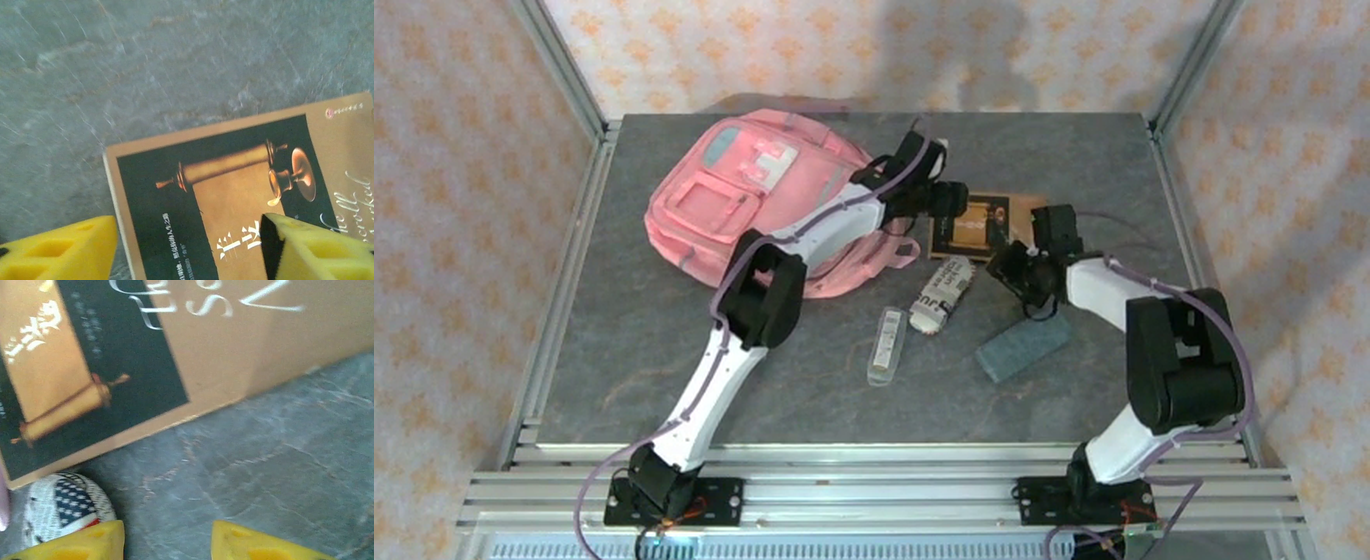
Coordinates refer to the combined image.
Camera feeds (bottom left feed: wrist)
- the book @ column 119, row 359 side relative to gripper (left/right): left
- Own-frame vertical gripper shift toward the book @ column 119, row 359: up
